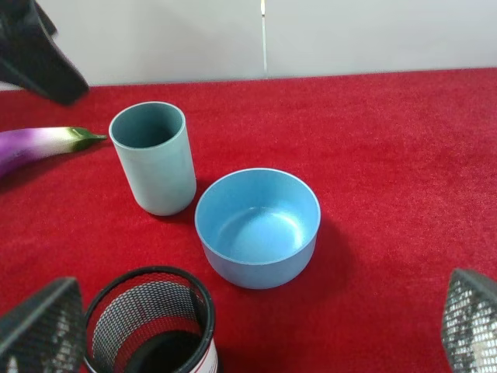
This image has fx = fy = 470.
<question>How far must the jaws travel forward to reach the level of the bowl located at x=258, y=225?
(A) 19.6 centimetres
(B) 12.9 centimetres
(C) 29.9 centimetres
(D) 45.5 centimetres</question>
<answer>C</answer>
